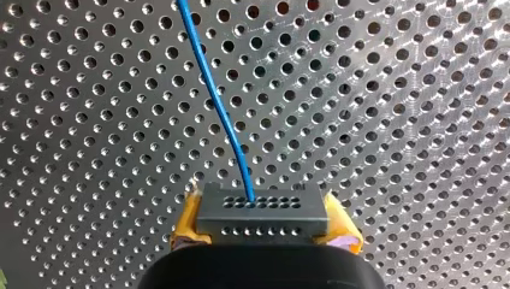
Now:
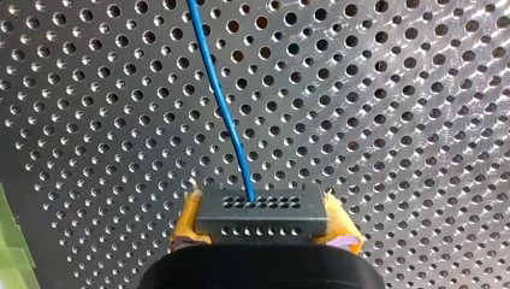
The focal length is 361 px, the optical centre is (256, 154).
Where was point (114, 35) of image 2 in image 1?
[101, 24]
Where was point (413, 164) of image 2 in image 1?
[404, 157]
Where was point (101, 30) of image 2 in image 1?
[87, 19]
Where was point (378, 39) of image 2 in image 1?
[370, 30]
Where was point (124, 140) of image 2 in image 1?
[111, 133]
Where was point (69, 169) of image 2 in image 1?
[53, 163]
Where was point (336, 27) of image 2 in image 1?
[328, 17]
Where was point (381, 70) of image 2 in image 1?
[374, 62]
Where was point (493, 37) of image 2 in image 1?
[485, 29]
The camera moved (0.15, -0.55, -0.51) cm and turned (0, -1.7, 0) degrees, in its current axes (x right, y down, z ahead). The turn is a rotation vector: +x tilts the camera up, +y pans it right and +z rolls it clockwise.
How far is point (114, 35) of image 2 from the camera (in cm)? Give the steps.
Match in image 1: (101, 24)
Lens distortion: small
With the camera's turn undone = (101, 24) rotated by (0, 1.7, 0) degrees = (114, 26)
Disparity in y = 26 - 35 = -9 px, too small to triangulate
Depth by eye: about 25.8 cm
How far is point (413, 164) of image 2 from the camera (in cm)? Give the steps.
Match in image 1: (404, 157)
Lens distortion: small
With the camera's turn undone = (404, 157) rotated by (0, 1.7, 0) degrees = (417, 157)
Disparity in y = 157 - 164 = -7 px, too small to triangulate
Depth by eye: about 29.2 cm
